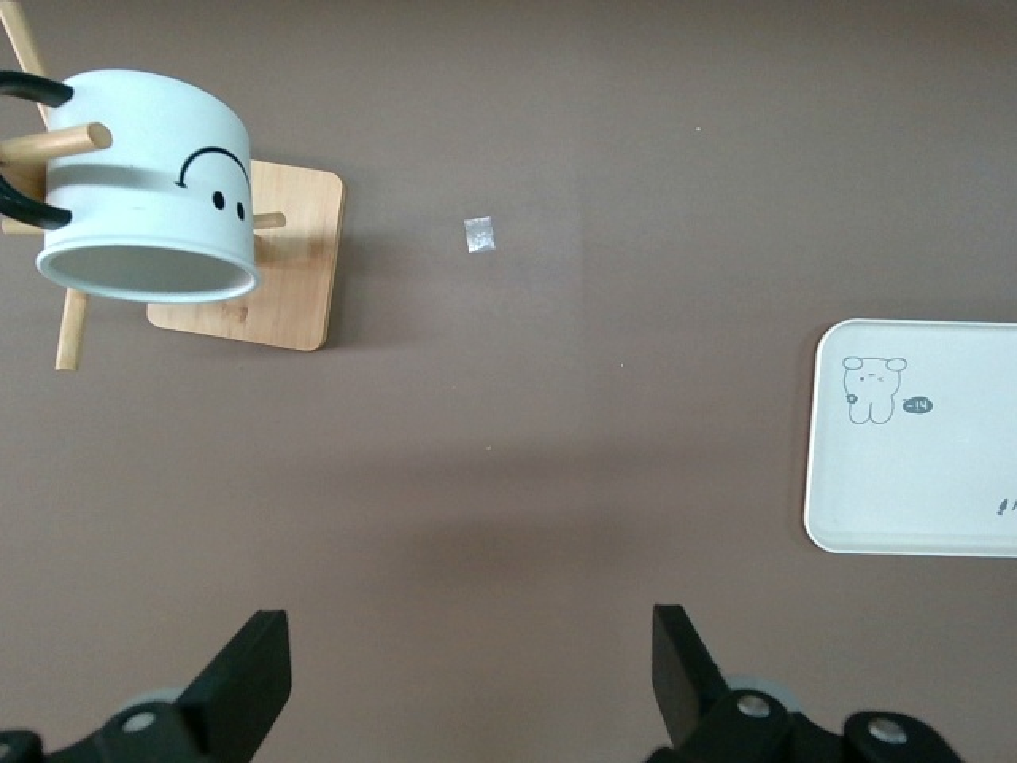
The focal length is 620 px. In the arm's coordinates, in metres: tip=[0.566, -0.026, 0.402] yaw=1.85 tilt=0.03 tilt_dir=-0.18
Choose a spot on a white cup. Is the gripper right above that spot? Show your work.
White cup: pixel (146, 218)
Going straight down, the gripper lands at: (508, 406)
Gap right in the image ≈ -0.153 m
Gap up in the image ≈ 0.128 m
Image right, in the arm's axes = (cos(yaw), sin(yaw)) = (cos(1.85), sin(1.85)) = (-0.276, 0.961)
Image up, in the arm's axes = (-sin(yaw), cos(yaw)) = (-0.961, -0.276)
Move = gap right × image right + gap up × image up = -0.153 × (-0.276, 0.961) + 0.128 × (-0.961, -0.276) = (-0.081, -0.182) m
Goal = tip + move = (0.566, -0.026) + (-0.081, -0.182) = (0.485, -0.208) m
Distance to move = √((-0.081)² + (-0.182)²) = 0.199 m
Lined up (within 0.02 m)? 0.199 ≥ 0.02, so no
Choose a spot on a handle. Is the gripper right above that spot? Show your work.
Handle: pixel (37, 88)
Going straight down, the gripper lands at: (508, 406)
Gap right in the image ≈ -0.190 m
Gap up in the image ≈ 0.181 m
Image right, in the arm's axes = (cos(yaw), sin(yaw)) = (cos(1.85), sin(1.85)) = (-0.276, 0.961)
Image up, in the arm's axes = (-sin(yaw), cos(yaw)) = (-0.961, -0.276)
Move = gap right × image right + gap up × image up = -0.190 × (-0.276, 0.961) + 0.181 × (-0.961, -0.276) = (-0.122, -0.233) m
Goal = tip + move = (0.566, -0.026) + (-0.122, -0.233) = (0.444, -0.259) m
Distance to move = √((-0.122)² + (-0.233)²) = 0.263 m
Lined up (within 0.02 m)? 0.263 ≥ 0.02, so no
